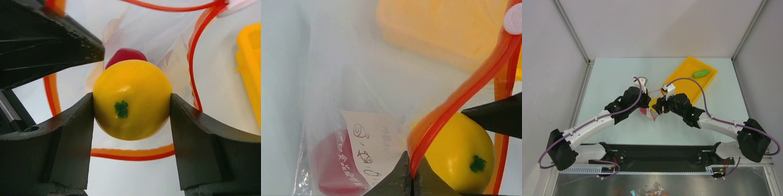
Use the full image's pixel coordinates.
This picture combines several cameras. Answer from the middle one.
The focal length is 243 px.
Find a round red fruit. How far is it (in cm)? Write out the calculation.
Position in the image: (333, 166)
Edge pixels: (317, 175), (353, 161)
Size in pixels = sqrt((353 - 317)^2 + (175 - 161)^2) = 39 px
Actual size ≈ 4.7 cm
Depth = focal length * actual size / size in pixels = 243 * 4.7 / 39 = 29.3 cm
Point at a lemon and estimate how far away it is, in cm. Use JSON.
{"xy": [460, 154], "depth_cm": 16.1}
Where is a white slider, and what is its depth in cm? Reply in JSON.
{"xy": [521, 19], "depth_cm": 13.3}
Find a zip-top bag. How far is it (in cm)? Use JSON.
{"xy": [358, 70], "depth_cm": 34.7}
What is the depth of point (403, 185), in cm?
9.1
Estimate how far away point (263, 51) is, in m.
0.317
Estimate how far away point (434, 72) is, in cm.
37.9
